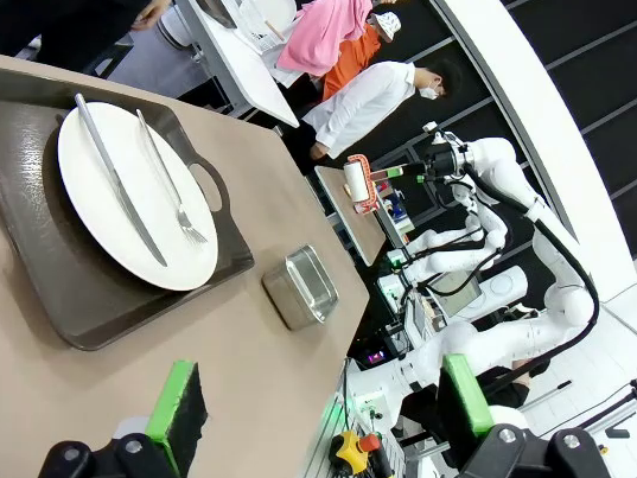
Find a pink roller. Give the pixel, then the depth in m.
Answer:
[358, 185], 1.114 m

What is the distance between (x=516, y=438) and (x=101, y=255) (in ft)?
1.29

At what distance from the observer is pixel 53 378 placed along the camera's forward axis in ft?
0.89

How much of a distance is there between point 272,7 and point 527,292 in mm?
4524

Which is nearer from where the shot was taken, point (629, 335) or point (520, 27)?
point (629, 335)

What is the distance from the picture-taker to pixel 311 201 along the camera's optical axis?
126.7cm

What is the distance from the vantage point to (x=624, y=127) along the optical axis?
3.97 m

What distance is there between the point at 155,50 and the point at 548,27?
13.404 feet

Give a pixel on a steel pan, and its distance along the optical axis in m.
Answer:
[300, 286], 0.706 m

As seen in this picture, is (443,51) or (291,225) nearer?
(291,225)

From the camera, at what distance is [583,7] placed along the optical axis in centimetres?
379.1

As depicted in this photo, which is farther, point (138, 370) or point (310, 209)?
point (310, 209)

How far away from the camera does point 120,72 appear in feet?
7.34

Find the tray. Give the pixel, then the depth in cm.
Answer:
(26, 202), 32.2 cm

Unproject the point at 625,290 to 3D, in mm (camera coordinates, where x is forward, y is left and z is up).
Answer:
(4127, -3595, -575)

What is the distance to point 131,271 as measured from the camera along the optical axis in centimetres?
38.6

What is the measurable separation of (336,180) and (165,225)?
2.10m

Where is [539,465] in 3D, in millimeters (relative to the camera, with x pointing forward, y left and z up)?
(89, -56, -57)

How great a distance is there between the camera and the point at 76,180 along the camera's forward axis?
14.79 inches

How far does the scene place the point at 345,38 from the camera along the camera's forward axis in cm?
215.9

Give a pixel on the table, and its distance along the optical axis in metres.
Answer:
[6,373], 0.236 metres
